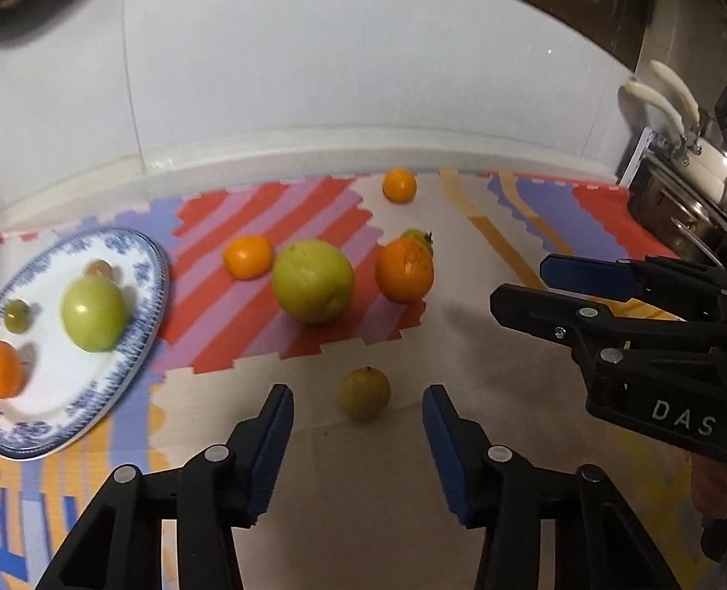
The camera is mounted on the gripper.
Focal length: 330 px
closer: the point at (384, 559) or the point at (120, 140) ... The point at (384, 559)
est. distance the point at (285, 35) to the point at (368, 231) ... 8 inches
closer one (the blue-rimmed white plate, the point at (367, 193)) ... The blue-rimmed white plate
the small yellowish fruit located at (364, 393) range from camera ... 6 inches
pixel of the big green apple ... (312, 281)
